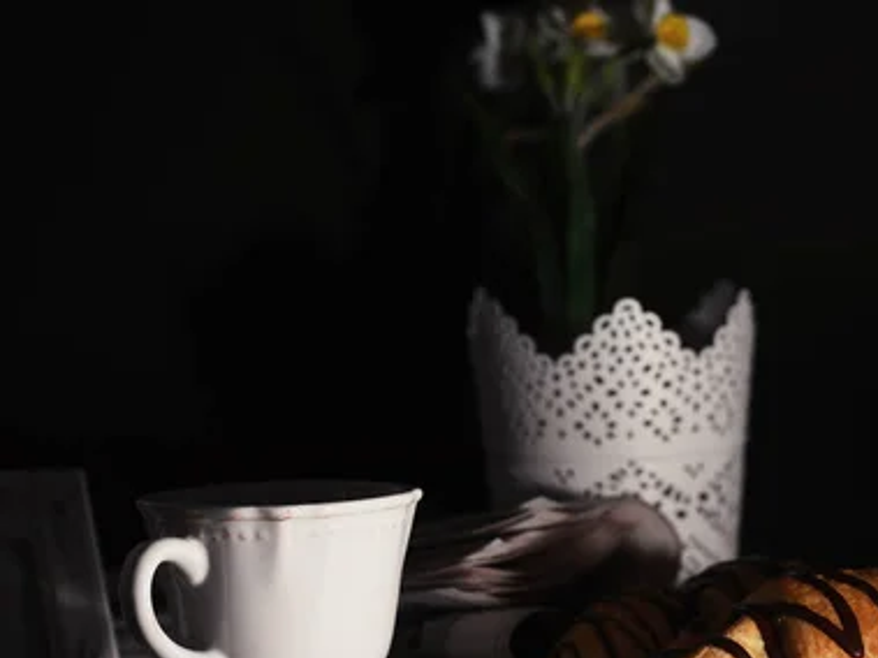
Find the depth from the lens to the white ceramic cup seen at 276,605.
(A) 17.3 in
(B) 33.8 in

B

